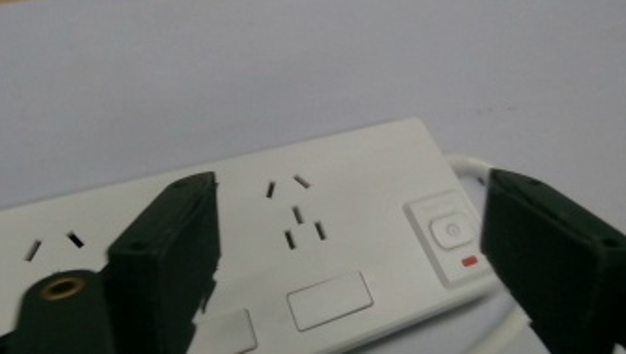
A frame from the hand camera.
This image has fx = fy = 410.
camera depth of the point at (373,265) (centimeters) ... 15.6
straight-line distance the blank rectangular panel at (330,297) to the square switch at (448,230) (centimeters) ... 5.7
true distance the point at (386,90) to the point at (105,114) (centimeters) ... 15.6
